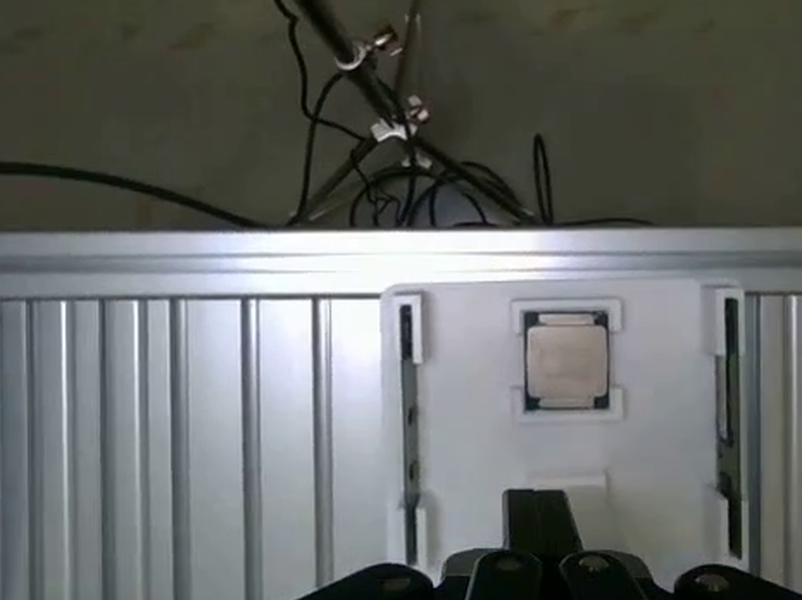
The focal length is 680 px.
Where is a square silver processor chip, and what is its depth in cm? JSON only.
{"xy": [566, 343], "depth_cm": 35.4}
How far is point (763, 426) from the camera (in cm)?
37.7
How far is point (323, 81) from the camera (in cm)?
121.9
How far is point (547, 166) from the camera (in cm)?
122.4
